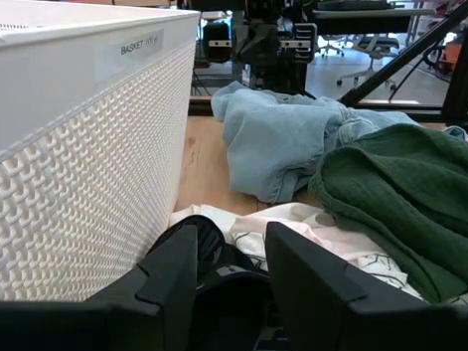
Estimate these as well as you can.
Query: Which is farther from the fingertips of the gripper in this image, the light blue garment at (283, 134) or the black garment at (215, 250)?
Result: the light blue garment
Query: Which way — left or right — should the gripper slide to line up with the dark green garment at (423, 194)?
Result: right
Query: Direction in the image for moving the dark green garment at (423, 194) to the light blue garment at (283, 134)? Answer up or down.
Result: up
